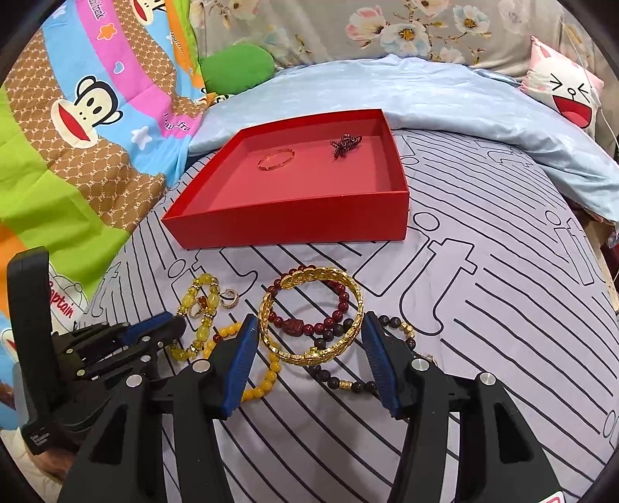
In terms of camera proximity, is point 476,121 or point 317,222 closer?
point 317,222

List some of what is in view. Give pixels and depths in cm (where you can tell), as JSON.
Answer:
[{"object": "dark red bead bracelet", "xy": [306, 327]}, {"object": "pale blue sheet", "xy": [445, 93], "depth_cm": 38.9}, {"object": "green cushion", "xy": [240, 66], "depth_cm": 73.4}, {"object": "cartoon monkey quilt", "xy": [85, 116]}, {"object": "wide gold bangle", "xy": [313, 277]}, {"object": "black bead bracelet", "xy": [348, 383]}]

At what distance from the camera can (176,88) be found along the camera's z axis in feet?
1.704

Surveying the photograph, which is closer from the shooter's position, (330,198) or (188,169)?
(330,198)

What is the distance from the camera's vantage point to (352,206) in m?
0.173

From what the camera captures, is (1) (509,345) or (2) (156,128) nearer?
(1) (509,345)

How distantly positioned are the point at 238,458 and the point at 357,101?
530mm

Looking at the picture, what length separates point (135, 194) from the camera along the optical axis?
37.2cm

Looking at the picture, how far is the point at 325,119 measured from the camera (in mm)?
330

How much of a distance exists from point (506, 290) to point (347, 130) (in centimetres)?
31.6

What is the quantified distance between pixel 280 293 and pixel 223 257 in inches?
3.18

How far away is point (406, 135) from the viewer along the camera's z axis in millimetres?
323

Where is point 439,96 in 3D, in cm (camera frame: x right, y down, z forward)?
(27.6, -35.1, 37.2)

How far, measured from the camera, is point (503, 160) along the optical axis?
24.6 centimetres

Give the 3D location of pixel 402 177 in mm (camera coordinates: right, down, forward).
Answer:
(73, -66, 172)

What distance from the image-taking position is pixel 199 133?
0.470 metres

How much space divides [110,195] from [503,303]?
0.584 m

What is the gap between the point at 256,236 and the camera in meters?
0.217
